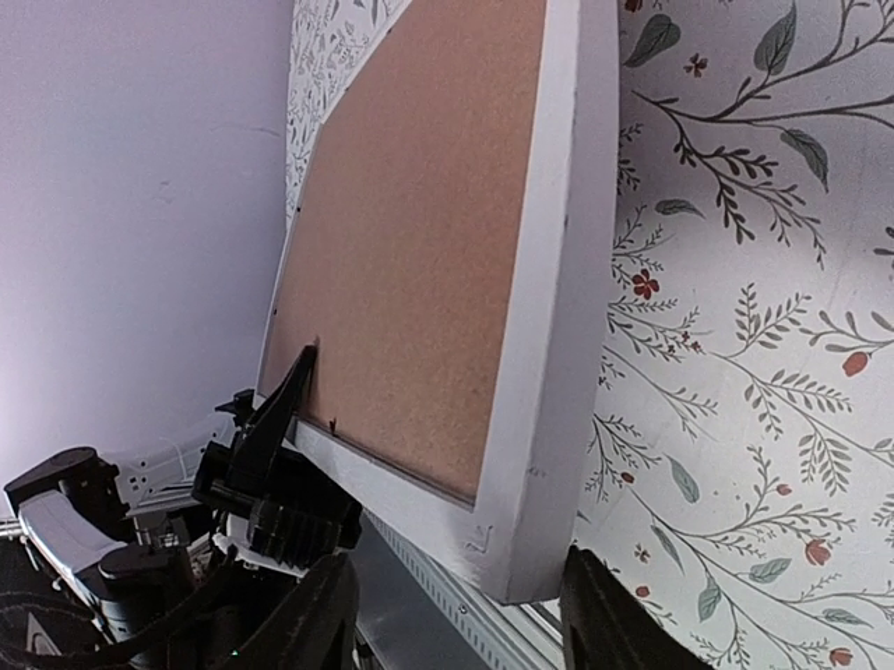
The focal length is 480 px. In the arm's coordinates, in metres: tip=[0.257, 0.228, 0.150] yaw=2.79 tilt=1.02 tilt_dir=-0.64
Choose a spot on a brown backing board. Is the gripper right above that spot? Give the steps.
Brown backing board: at (398, 261)
Spot straight below the gripper: (471, 570)
Offset right in the picture ≈ -0.090 m
Offset up in the picture ≈ 0.063 m
Picture right, in the arm's axes = (cos(yaw), sin(yaw)) = (cos(2.79), sin(2.79)) = (-0.939, 0.344)
Picture up, in the arm's axes = (-sin(yaw), cos(yaw)) = (-0.344, -0.939)
Move = offset right × picture right + offset up × picture up = -0.090 × (-0.939, 0.344) + 0.063 × (-0.344, -0.939) = (0.063, -0.090) m
New position = tip + move = (0.257, 0.228) + (0.063, -0.090) = (0.320, 0.138) m
Length of the move = √(0.063² + (-0.090)²) = 0.110 m
Lined up (within 0.02 m)? 0.110 ≥ 0.02, so no
